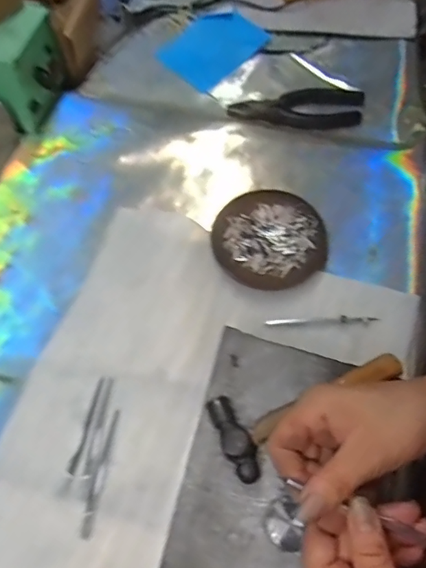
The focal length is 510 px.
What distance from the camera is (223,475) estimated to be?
387 millimetres

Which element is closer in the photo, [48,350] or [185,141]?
[48,350]

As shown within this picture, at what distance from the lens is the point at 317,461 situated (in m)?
0.332

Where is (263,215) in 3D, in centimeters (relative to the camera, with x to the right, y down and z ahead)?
(5.4, -7.2, 53.8)

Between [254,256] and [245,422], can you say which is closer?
[245,422]

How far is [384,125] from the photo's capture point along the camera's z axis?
616 millimetres

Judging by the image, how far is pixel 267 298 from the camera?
0.503 m

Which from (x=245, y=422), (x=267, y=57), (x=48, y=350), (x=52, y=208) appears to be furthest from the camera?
(x=267, y=57)

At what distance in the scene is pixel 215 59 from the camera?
68.8 cm

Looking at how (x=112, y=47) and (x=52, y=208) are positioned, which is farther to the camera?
(x=112, y=47)

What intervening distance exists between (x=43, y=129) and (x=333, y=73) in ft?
1.229

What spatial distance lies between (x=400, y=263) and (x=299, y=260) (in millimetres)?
103

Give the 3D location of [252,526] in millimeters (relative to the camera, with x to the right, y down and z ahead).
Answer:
(29, 176, 372)

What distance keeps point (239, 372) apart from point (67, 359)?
17.3 cm

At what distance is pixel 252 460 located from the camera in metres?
0.375

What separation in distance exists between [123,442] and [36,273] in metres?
0.197

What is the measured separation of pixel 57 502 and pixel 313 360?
0.244m

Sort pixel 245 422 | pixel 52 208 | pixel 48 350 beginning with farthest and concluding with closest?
pixel 52 208 → pixel 48 350 → pixel 245 422

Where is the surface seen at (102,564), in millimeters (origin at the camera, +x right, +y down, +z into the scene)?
(-88, 225, 415)

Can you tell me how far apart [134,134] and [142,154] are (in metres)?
0.031

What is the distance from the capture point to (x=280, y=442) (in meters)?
0.318

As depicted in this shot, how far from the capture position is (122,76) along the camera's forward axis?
0.661m

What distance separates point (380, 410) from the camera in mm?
309
